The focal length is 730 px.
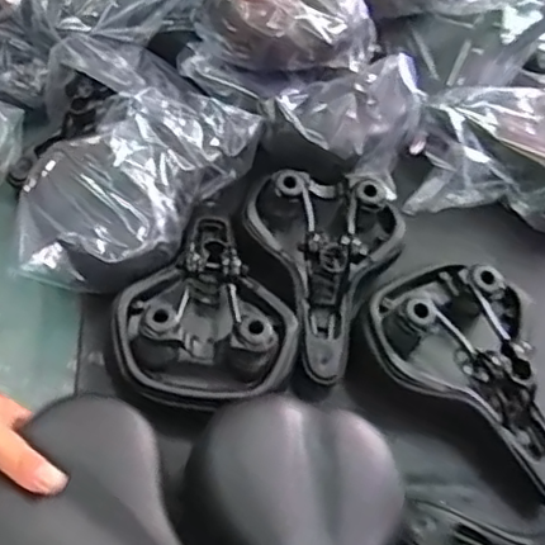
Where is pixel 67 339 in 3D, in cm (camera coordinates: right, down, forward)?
(-22.4, 7.0, 79.4)

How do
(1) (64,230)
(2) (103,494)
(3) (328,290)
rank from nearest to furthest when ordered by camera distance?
(2) (103,494), (1) (64,230), (3) (328,290)

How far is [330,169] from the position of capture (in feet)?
2.755

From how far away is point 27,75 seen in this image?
85.2 centimetres

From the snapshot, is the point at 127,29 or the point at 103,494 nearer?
the point at 103,494

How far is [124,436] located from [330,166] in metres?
0.385

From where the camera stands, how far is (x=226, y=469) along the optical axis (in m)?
0.644

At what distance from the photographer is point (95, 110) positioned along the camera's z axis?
32.01 inches

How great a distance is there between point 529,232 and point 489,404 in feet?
0.843

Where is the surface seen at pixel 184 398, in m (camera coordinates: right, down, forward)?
(-0.086, 0.115, 0.711)

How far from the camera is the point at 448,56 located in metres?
0.975

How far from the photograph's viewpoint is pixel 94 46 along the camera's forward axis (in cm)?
76.2

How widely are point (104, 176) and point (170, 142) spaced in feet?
0.263

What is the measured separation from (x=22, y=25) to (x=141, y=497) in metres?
0.574

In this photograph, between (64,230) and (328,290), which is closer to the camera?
(64,230)

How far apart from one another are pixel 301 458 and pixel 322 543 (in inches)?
2.57

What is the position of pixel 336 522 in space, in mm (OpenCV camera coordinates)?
(47, 190, 615)

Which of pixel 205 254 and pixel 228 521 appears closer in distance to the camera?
pixel 228 521

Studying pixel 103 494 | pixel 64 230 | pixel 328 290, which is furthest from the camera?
pixel 328 290

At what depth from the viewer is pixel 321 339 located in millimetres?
774

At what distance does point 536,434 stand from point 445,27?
521 mm

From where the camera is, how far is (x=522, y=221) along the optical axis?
3.021 ft

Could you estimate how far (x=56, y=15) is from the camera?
814mm
